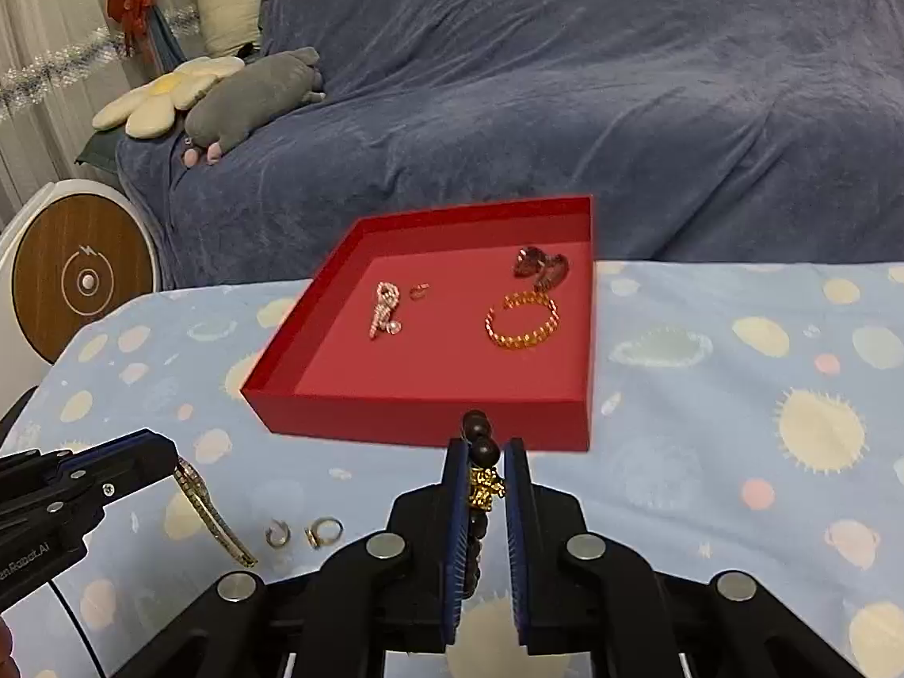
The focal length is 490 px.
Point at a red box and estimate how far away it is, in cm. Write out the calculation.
Location: (328, 380)
Edge pixels: (290, 313), (593, 324)
Apparent span = sqrt((593 - 290)**2 + (324 - 313)**2) = 303 px
Real span ~ 25.0 cm
Distance from the camera = focal length * real span / apparent span = 490 * 25.0 / 303 = 40.4 cm
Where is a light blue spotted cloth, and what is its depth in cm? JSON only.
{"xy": [896, 445], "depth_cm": 22.4}
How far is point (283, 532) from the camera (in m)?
0.278
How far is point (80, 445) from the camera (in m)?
0.368
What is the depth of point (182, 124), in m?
1.102
